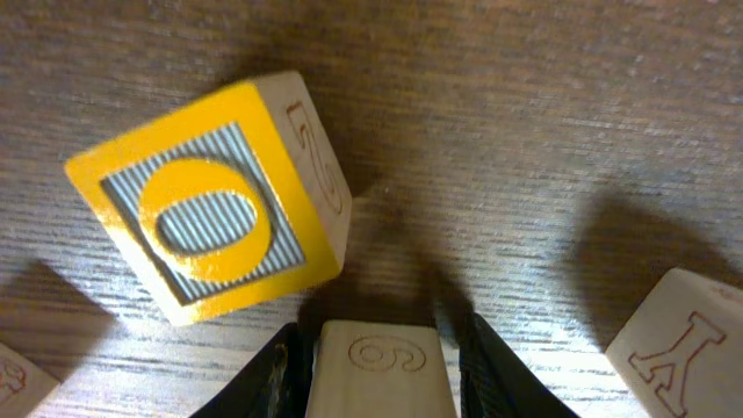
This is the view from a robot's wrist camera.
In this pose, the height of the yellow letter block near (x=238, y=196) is 3.1 centimetres.
